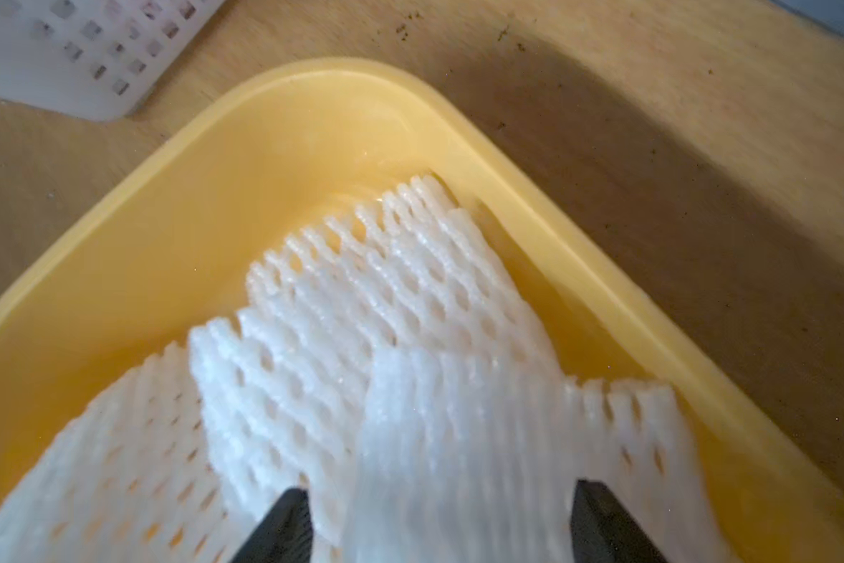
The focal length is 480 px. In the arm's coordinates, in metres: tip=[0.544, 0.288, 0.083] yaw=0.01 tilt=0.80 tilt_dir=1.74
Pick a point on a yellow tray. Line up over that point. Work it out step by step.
Yellow tray: pixel (331, 71)
Where the gripper would land: (467, 471)
Offset right in the image ~ -0.030 m
Offset up in the image ~ 0.100 m
Image right, in the arm's axes = (cos(yaw), sin(yaw)) = (cos(0.01), sin(0.01)) = (1.000, 0.010)
Image up, in the arm's axes = (-sin(yaw), cos(yaw)) = (-0.010, 1.000)
Move = offset right * image right + offset up * image up = -0.030 * (1.000, 0.010) + 0.100 * (-0.010, 1.000) = (-0.031, 0.100) m
New position = tip + move = (0.544, 0.288) + (-0.031, 0.100) = (0.513, 0.388) m
Length of the move = sqrt((-0.031)**2 + 0.100**2) = 0.105 m
Lined up before moving (within 0.02 m)? 0.105 >= 0.02, so no
